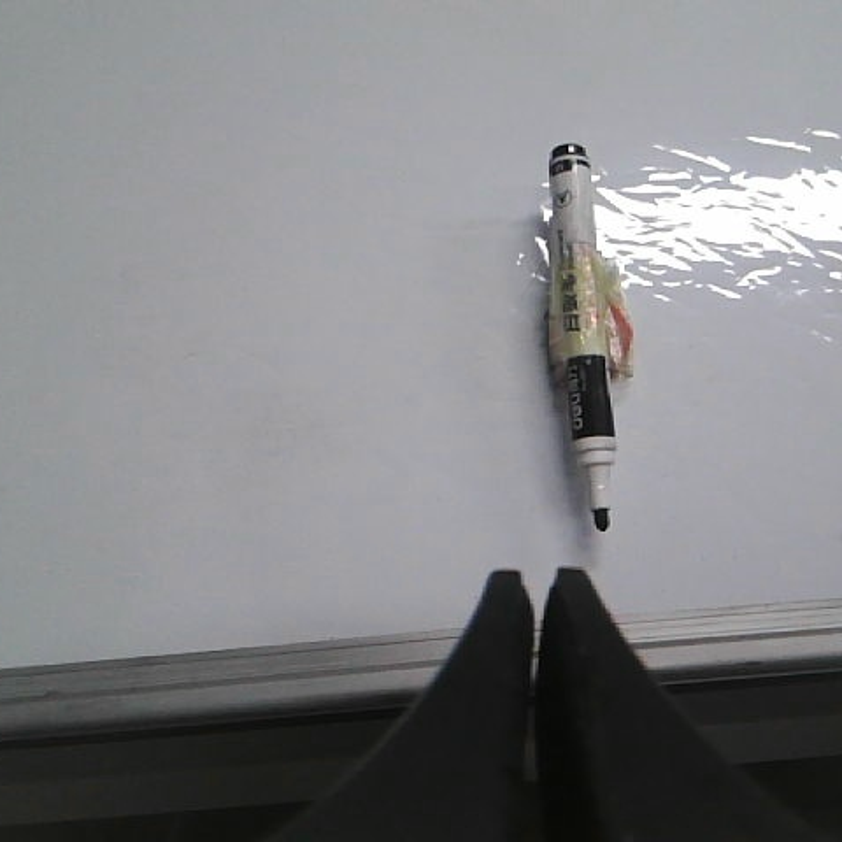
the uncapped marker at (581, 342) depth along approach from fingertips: 17.7cm.
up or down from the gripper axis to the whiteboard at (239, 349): Down.
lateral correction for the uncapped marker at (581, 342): Right.
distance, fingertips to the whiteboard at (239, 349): 22.6cm.
